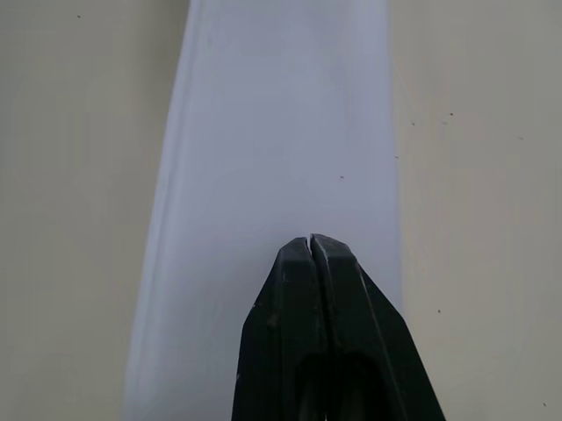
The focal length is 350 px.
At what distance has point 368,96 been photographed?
128 mm

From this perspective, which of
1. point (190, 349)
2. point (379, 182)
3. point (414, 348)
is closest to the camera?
point (414, 348)

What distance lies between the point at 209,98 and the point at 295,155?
0.117ft

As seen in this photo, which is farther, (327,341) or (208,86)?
(208,86)

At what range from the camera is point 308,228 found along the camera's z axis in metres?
0.106

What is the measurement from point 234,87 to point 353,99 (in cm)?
4.3

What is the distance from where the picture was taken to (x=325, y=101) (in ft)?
0.402

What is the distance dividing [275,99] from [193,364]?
0.087 m

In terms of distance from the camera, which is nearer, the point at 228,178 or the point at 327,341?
the point at 327,341

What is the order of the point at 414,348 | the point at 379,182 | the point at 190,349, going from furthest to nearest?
the point at 379,182 → the point at 190,349 → the point at 414,348

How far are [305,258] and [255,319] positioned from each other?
1.8cm

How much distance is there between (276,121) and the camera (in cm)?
11.7

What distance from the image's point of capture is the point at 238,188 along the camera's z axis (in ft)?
0.355

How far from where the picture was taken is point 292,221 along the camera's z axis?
4.19 inches

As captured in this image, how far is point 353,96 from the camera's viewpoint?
0.126 metres

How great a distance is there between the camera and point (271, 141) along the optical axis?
11.5 centimetres

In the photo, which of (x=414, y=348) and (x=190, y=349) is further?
(x=190, y=349)

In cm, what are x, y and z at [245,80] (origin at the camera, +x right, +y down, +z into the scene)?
(-1.0, -4.6, 12.1)

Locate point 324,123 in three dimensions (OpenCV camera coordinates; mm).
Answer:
(18, -31, 120)

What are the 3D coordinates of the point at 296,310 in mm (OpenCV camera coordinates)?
(4, 19, 64)

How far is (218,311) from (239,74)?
0.080m

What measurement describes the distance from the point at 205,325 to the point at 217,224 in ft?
0.096

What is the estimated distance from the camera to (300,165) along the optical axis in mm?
114
